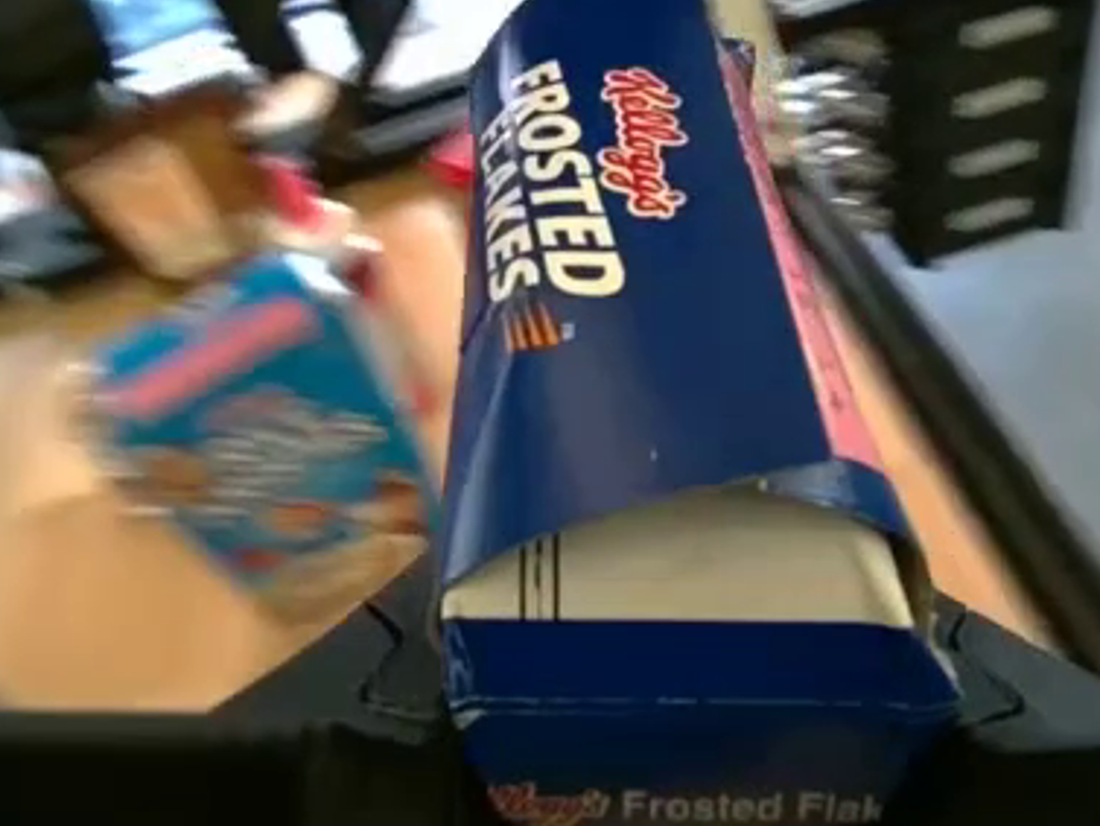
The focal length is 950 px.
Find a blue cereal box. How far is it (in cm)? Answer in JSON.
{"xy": [698, 681], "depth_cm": 6.1}
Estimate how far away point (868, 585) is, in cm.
6.5
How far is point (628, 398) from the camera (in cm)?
7.1
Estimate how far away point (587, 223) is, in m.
0.083
